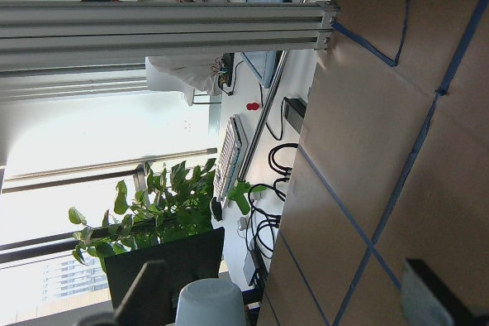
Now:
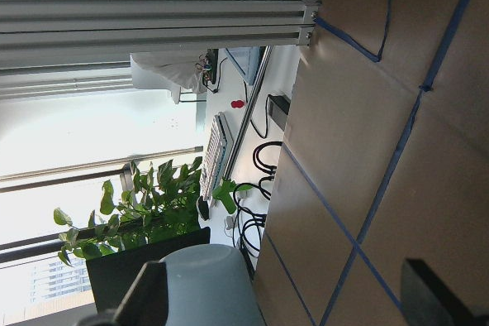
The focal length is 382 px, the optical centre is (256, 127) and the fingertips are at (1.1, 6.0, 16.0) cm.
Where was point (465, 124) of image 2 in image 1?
[480, 127]
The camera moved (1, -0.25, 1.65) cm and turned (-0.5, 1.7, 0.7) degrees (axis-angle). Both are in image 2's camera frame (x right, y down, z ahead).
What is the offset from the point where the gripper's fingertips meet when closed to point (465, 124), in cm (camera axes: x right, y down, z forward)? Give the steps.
In image 1: (480, 127)
Lens distortion: small
Corrected for the turn = (480, 127) rotated by (0.5, -1.7, -0.7) degrees = (465, 121)
Parallax in y = 121 − 124 = -3 px, too small to triangulate
Depth by eye ≈ 35.0 cm
Right of the camera = (x − centre x) × depth ÷ focal length = (465 − 256) × 35.0 ÷ 382 = 19.1 cm
Down from the camera = (y − centre y) × depth ÷ focal length = (124 − 127) × 35.0 ÷ 382 = -0.3 cm
From the fingertips = (right, down, depth) − fingertips = (19.1, -0.3, 35.0) − (1.1, 6.0, 16.0) = (18.0, -6.3, 19.0) cm
Between the fingers? no
